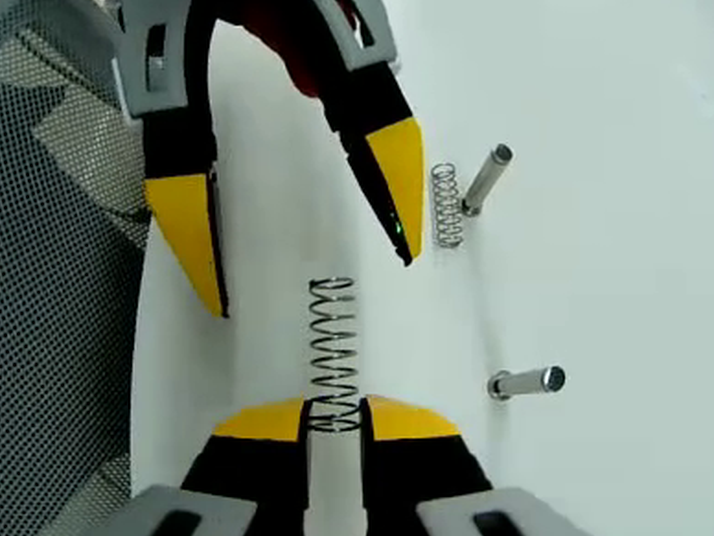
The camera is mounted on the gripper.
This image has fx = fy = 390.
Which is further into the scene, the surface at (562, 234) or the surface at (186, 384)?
The surface at (562, 234)

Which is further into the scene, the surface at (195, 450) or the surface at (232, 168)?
The surface at (232, 168)

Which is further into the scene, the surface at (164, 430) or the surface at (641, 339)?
The surface at (641, 339)

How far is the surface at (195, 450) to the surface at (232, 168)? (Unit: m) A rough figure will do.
0.17m

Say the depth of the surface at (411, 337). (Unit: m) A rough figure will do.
0.21m

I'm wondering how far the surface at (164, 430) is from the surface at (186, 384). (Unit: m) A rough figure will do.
0.03m

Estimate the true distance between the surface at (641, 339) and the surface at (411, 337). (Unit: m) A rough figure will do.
0.17m

